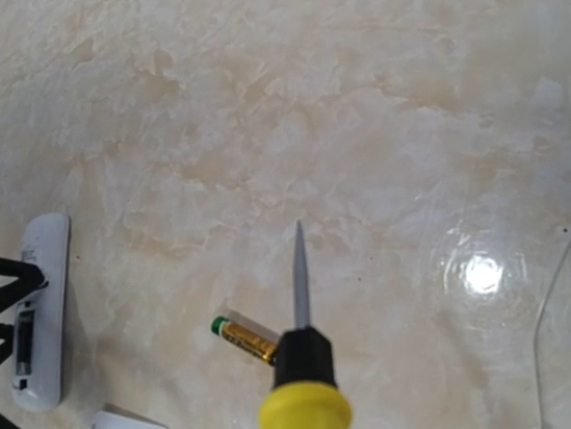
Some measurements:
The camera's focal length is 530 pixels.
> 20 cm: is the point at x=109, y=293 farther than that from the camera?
yep
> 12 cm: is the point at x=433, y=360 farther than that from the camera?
yep
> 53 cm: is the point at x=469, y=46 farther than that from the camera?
nope
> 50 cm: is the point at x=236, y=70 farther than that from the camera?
nope
